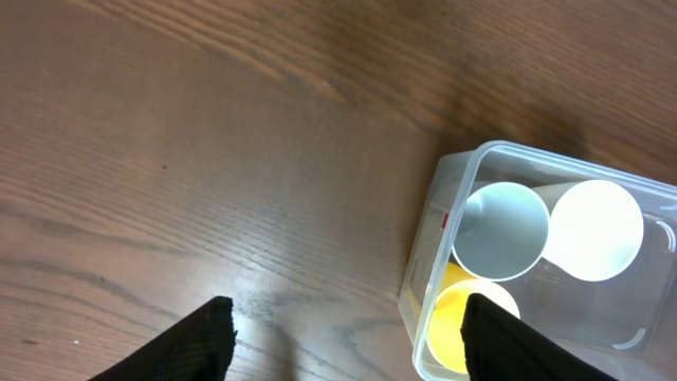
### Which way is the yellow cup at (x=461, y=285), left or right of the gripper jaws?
right

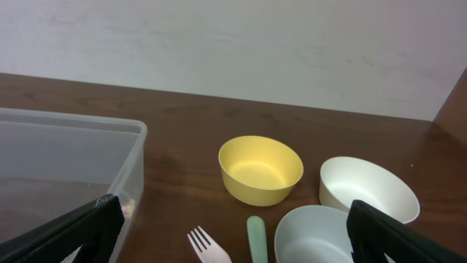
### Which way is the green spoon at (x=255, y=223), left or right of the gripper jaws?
right

